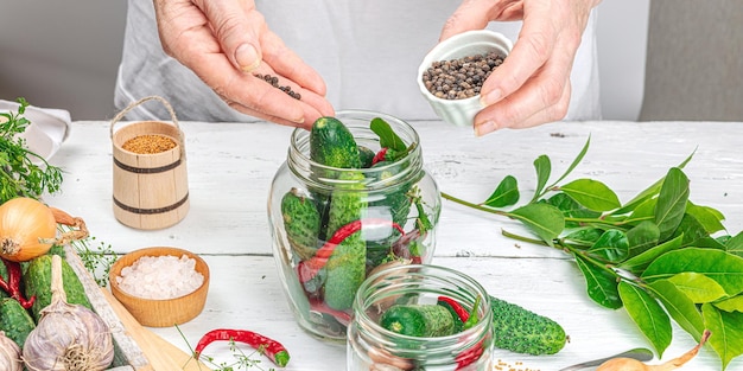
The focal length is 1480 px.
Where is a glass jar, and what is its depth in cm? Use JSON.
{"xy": [361, 236], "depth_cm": 111.8}
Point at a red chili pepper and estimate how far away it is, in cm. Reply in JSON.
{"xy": [331, 245], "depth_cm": 111.7}
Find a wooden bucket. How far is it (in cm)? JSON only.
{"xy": [150, 174], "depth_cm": 130.0}
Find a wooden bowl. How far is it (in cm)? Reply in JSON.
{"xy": [164, 305], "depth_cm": 118.8}
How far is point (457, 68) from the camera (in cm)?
125.1
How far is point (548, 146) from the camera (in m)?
1.501
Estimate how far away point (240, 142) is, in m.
1.491
